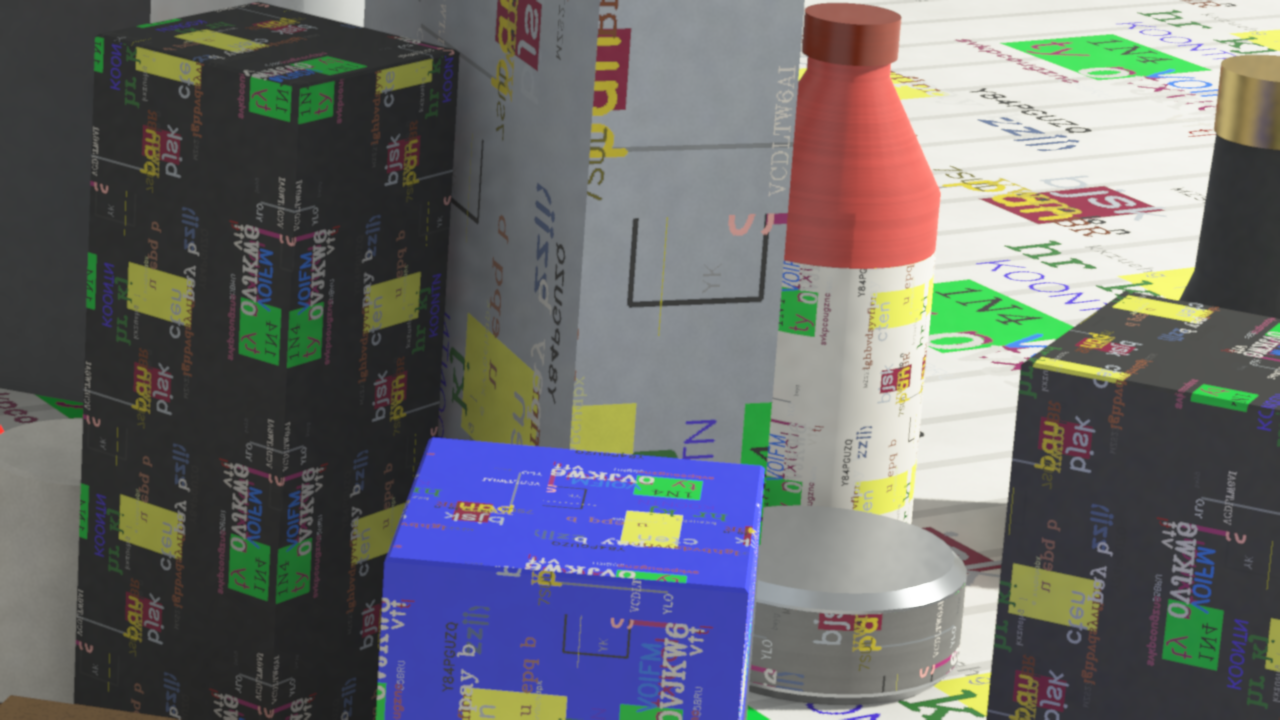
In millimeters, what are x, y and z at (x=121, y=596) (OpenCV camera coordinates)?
(-140, 64, 1186)

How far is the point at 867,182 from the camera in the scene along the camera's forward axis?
1.345 meters

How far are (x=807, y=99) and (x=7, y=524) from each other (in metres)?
0.288

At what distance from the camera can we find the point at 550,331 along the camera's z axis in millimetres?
1119

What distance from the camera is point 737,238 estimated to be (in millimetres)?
1108

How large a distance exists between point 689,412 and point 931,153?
0.828m

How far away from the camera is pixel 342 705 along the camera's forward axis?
3.890 feet

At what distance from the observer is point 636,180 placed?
1093 millimetres

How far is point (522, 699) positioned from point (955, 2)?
142.3 cm

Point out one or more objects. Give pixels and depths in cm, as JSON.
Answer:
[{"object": "can", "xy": [853, 607], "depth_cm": 128.1}]

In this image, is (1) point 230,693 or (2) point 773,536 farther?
(2) point 773,536

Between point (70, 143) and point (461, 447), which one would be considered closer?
point (461, 447)

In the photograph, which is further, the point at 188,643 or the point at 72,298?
the point at 72,298

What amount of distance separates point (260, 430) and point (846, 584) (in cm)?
22.2

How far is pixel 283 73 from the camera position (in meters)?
1.122

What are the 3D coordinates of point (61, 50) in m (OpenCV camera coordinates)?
(-0.195, -0.104, 1.483)

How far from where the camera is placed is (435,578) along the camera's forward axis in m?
0.838

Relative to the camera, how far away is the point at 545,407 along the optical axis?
112.5 centimetres
